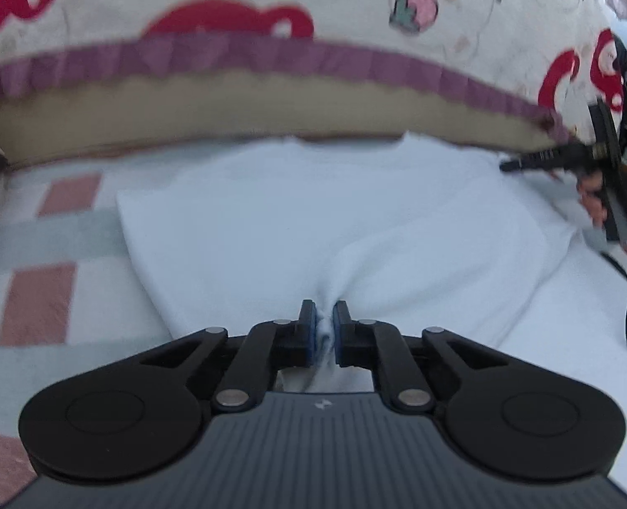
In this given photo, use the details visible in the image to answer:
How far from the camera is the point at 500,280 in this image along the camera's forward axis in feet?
0.679

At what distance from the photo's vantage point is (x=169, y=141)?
0.315 meters

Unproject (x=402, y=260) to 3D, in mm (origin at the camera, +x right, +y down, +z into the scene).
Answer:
(61, 5, 208)

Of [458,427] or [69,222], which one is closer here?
[458,427]

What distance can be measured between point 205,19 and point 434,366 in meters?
0.347

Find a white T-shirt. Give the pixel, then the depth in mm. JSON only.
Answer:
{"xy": [317, 211], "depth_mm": 245}

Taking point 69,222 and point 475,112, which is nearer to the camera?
point 69,222

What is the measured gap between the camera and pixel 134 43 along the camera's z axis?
8.65 inches

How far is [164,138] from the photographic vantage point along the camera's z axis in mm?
310

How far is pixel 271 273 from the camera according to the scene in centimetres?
19.6

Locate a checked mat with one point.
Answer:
(47,249)

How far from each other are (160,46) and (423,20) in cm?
33.2

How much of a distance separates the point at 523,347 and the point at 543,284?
3.26 inches

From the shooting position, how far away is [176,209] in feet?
0.714

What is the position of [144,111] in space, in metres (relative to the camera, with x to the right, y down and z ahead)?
(-0.187, -0.154, 0.277)

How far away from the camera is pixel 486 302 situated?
19.4 cm

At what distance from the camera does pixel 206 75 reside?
284 millimetres

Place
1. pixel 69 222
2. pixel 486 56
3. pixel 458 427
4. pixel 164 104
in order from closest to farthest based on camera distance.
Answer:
pixel 458 427 < pixel 69 222 < pixel 164 104 < pixel 486 56

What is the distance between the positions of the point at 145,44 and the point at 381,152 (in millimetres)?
304
